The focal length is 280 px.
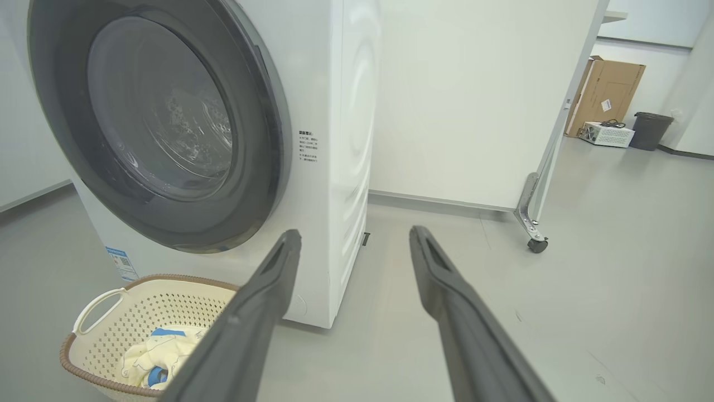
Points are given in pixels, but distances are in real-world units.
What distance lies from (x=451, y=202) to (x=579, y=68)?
595 millimetres

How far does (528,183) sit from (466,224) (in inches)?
10.58

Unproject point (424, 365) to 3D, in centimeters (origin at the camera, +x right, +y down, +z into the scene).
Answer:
(14.3, 35.1, 58.3)

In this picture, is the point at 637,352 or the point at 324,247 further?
the point at 637,352

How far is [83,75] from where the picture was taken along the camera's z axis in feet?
1.457

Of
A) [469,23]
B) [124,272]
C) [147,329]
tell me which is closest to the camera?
[147,329]

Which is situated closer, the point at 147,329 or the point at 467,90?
the point at 147,329

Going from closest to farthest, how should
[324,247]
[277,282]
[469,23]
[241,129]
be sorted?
[277,282], [241,129], [324,247], [469,23]

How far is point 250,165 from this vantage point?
1.392ft

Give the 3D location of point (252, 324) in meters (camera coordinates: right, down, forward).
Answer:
(-0.027, 0.032, 0.071)

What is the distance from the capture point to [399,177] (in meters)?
1.096

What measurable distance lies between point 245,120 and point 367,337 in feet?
1.720

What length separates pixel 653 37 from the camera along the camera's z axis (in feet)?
7.399

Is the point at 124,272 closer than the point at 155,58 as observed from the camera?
No

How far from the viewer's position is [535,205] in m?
1.073

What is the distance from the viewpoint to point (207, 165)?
0.539 metres

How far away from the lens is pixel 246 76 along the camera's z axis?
348mm

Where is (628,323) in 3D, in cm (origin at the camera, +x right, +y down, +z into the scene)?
(70.9, 32.2, 69.3)

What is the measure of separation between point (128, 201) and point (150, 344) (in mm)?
269

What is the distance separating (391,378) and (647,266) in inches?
38.97

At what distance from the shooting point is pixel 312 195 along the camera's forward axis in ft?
1.500

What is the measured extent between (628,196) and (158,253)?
2013 mm

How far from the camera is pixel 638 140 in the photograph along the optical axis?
236.0 cm
